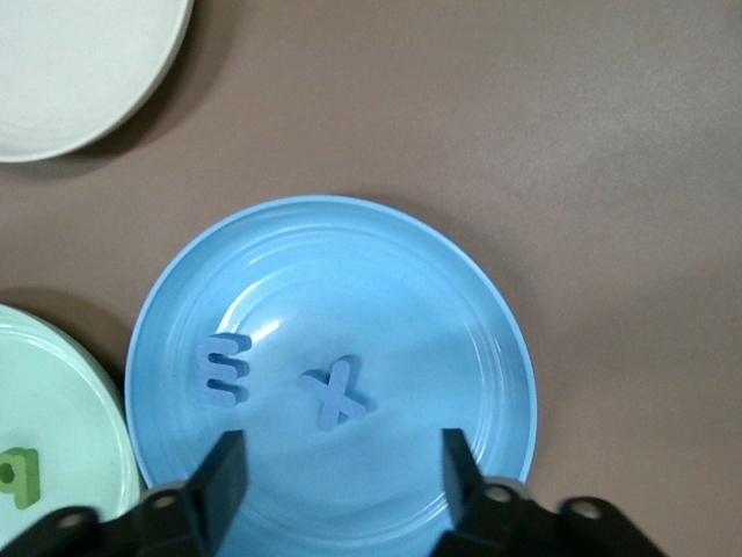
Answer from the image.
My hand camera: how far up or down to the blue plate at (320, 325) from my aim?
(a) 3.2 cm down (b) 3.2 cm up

b

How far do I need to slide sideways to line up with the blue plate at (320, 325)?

1.4 cm left

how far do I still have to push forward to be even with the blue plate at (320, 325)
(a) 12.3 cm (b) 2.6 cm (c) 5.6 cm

c

